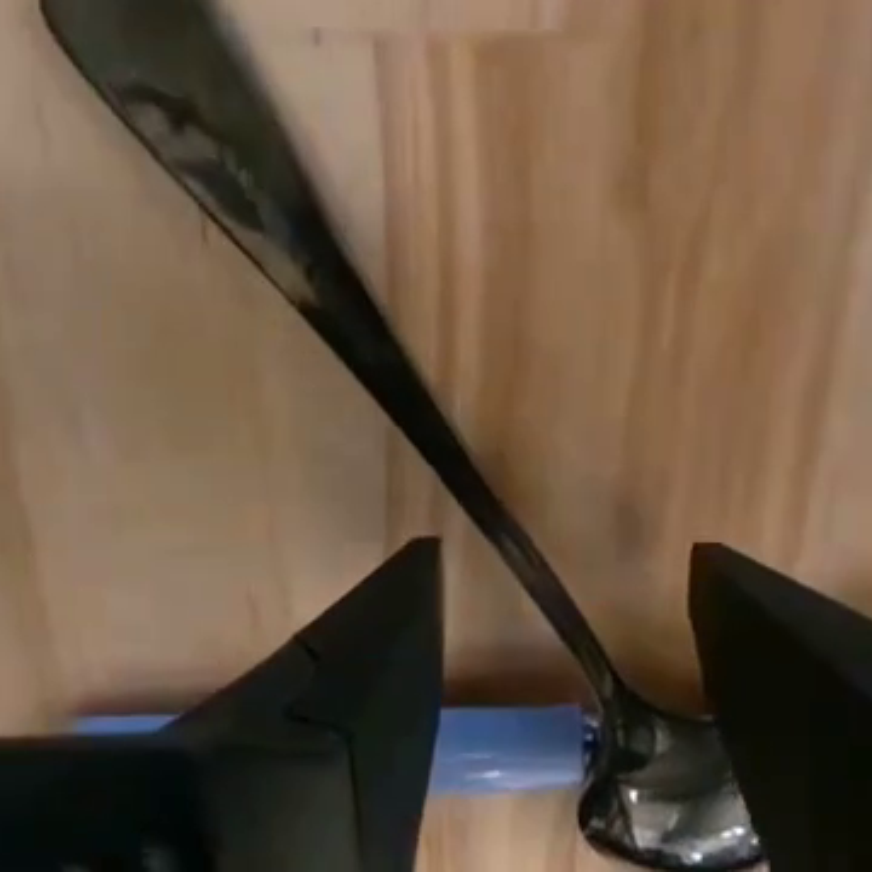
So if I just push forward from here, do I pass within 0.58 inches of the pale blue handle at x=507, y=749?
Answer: No
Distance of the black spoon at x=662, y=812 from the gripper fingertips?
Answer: ~45 millimeters
